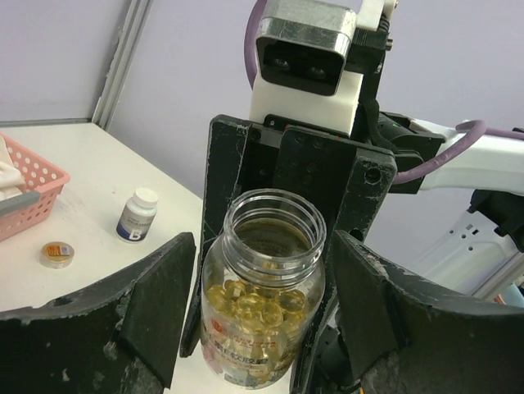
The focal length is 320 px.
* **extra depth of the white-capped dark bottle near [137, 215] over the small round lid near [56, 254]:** 82 millimetres
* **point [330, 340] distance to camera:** 543 millimetres
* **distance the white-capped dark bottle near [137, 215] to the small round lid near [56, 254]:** 123 millimetres
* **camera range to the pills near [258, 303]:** 112 millimetres
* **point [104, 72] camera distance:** 815 millimetres
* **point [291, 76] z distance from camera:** 159 millimetres
